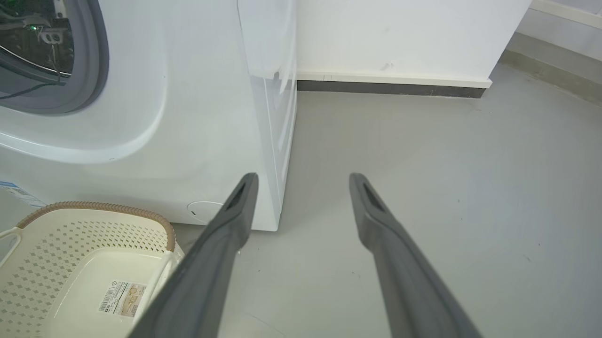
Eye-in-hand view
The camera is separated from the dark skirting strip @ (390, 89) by 34 inches.
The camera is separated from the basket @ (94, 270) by 18 inches.
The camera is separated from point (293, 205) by 23 inches.
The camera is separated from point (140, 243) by 18 inches.
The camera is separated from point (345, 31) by 29 inches.
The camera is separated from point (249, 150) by 12 inches.
